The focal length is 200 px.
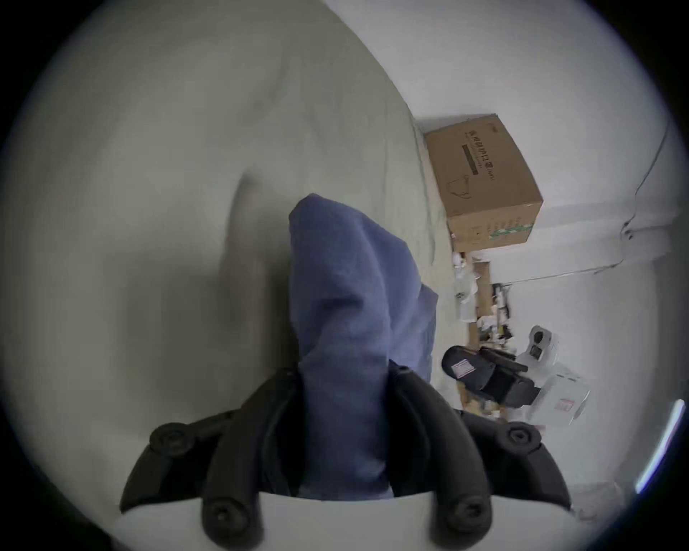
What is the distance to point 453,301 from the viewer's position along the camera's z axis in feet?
2.069

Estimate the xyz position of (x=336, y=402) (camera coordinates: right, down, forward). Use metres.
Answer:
(-0.003, 0.048, 0.069)

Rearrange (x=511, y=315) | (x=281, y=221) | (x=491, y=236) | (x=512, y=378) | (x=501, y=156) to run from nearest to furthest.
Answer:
(x=281, y=221)
(x=512, y=378)
(x=501, y=156)
(x=491, y=236)
(x=511, y=315)

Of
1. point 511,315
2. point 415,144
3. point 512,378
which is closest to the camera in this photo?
point 512,378

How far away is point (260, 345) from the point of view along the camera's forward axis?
0.092 metres

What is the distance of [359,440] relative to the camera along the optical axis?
2.41 inches

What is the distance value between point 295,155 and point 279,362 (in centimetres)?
13.3

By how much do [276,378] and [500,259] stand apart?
119.50 inches

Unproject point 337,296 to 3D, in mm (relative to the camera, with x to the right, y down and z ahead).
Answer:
(-3, 9, 87)

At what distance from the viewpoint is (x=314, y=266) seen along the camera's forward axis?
0.291ft

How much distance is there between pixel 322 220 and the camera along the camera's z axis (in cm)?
9.0

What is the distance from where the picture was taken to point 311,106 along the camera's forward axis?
143mm

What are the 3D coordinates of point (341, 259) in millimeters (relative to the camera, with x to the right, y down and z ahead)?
(-1, -7, 89)

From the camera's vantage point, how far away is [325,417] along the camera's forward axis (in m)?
0.067

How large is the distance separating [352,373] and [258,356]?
49mm

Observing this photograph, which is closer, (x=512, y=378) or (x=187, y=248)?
(x=187, y=248)

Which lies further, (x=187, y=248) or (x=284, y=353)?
(x=284, y=353)

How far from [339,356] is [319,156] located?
146mm

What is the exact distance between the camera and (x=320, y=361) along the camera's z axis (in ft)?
0.253

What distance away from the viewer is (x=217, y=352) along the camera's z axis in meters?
0.074

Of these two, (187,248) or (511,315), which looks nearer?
(187,248)

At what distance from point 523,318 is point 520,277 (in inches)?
22.65

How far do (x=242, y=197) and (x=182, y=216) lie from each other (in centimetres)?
3.4
